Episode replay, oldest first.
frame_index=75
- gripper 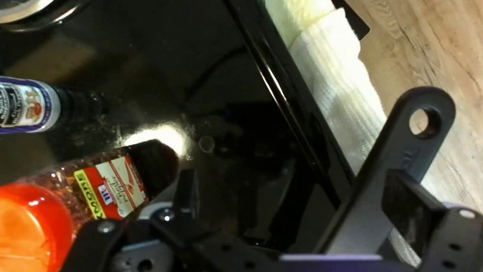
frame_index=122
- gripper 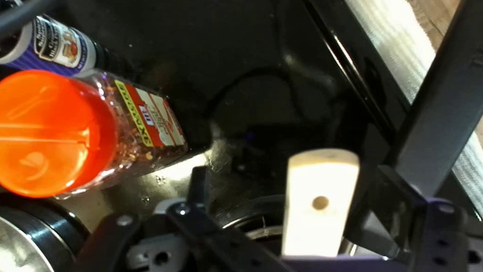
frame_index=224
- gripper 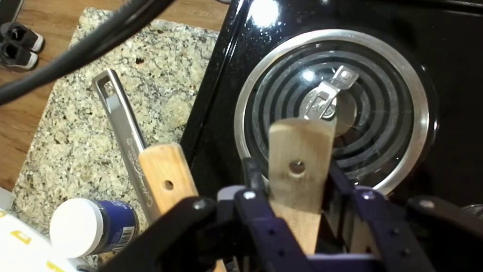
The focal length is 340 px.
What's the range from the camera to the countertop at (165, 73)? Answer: I'd estimate 48 cm.
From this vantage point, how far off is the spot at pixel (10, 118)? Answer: Approximately 168 cm.
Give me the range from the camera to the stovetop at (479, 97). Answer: About 31 cm from the camera.
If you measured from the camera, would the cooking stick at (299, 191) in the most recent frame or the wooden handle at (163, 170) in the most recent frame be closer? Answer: The cooking stick.
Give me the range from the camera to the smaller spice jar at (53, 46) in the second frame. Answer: I'd say 24 cm.
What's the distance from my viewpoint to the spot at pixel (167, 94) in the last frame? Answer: Estimated at 47 cm.
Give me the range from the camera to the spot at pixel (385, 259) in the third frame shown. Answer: I'd estimate 9 cm.
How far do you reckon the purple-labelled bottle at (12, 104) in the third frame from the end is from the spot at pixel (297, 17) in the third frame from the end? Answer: The distance is about 27 cm.
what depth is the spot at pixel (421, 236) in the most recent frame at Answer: The spot at pixel (421, 236) in the most recent frame sits about 10 cm away.
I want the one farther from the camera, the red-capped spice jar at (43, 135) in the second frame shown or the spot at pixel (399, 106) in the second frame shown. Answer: I think the spot at pixel (399, 106) in the second frame shown.
